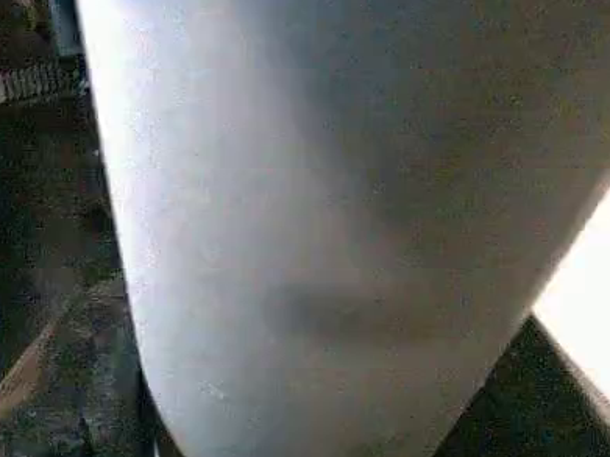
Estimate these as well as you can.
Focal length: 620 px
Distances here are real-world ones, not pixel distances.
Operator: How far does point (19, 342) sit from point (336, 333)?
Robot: approximately 6.1 inches
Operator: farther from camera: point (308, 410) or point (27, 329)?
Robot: point (27, 329)
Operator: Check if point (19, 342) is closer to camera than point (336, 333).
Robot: nope
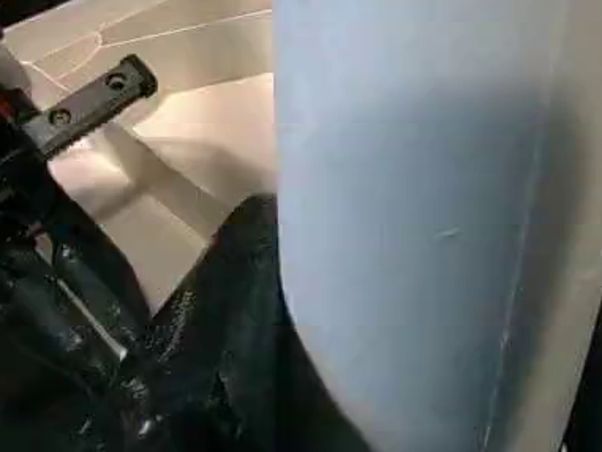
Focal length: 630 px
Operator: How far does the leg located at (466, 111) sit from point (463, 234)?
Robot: approximately 0.5 inches
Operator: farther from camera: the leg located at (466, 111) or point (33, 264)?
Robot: point (33, 264)
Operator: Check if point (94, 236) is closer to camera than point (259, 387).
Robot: nope
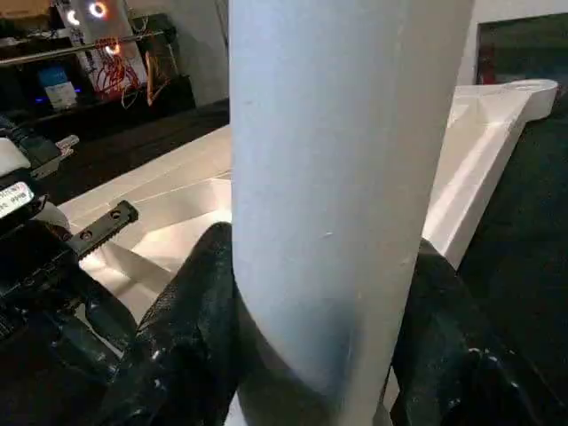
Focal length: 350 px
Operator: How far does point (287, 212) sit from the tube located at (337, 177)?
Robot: approximately 0.4 inches
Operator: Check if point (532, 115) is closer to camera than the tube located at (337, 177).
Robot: nope
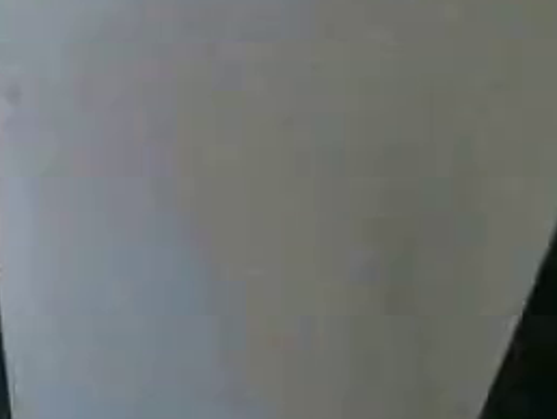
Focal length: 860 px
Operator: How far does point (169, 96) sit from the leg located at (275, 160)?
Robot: approximately 0.3 inches
